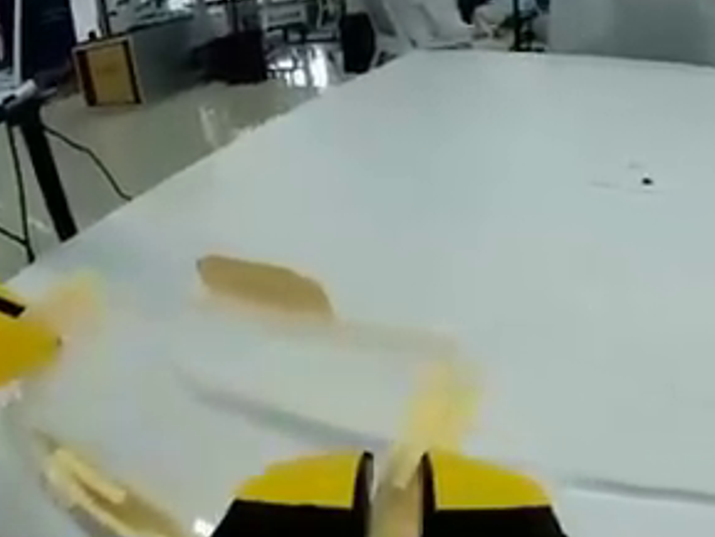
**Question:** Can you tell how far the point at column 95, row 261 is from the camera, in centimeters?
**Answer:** 43cm or so.

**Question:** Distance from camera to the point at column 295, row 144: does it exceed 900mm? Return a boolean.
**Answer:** False

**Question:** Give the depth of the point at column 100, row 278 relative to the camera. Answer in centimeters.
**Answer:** About 40cm from the camera.

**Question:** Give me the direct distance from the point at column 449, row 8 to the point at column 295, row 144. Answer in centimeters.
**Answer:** Best guess: 178cm.

